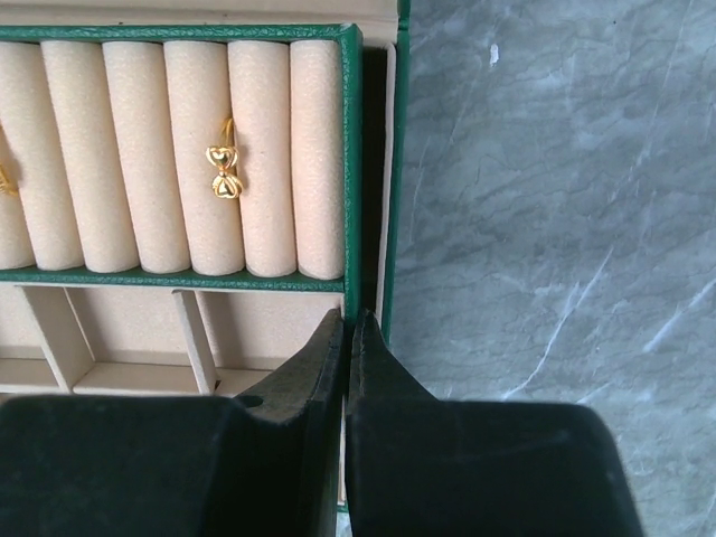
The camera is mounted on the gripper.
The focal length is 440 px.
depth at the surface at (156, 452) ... 3.2 cm.
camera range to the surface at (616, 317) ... 20.9 cm.
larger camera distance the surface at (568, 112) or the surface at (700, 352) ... The surface at (700, 352).
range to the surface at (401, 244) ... 20.6 cm.
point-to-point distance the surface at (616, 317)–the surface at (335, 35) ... 18.2 cm.
